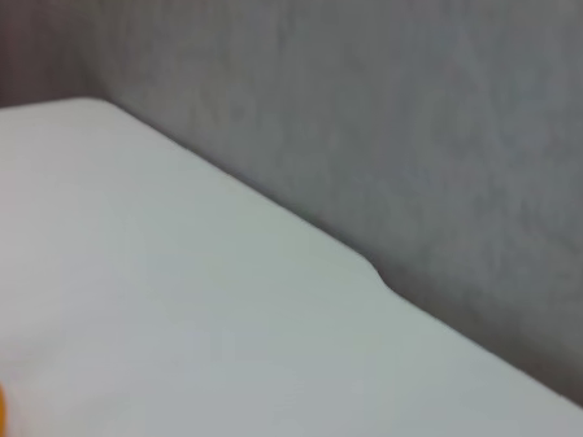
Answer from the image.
Looking at the surface at (196, 8) and the surface at (235, 287), the one further back is the surface at (196, 8).
Looking at the surface at (396, 282) and the surface at (118, 327), what sits nearer the lens is the surface at (118, 327).
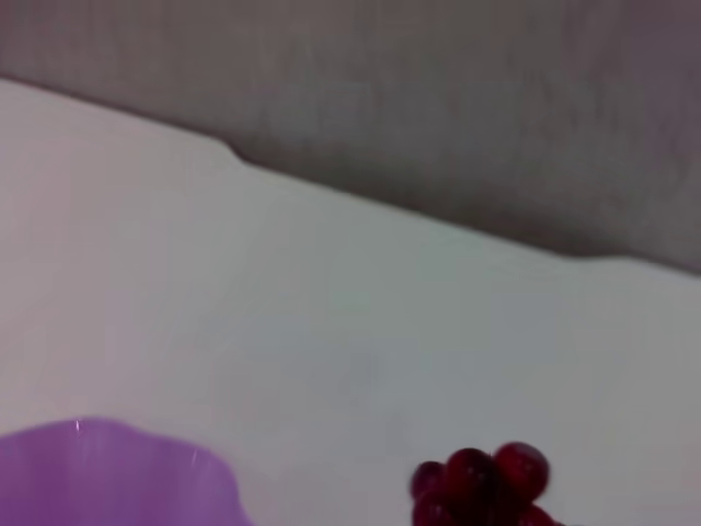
Looking at the surface at (75, 472) and the surface at (232, 134), the one further back is the surface at (232, 134).
Looking at the surface at (578, 158) and the surface at (179, 453), what sits nearer the lens is the surface at (179, 453).
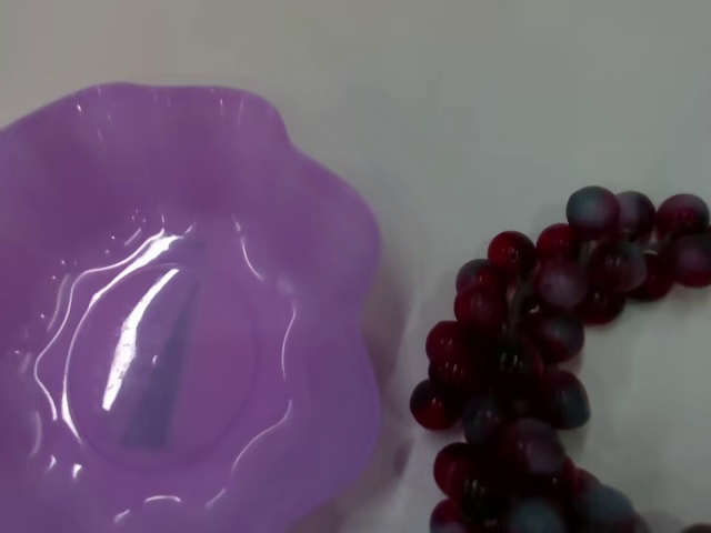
Looking at the surface at (109, 42) and the surface at (97, 237), the one further back is the surface at (109, 42).
Looking at the surface at (413, 412) and the surface at (416, 48), what sits nearer the lens is the surface at (413, 412).
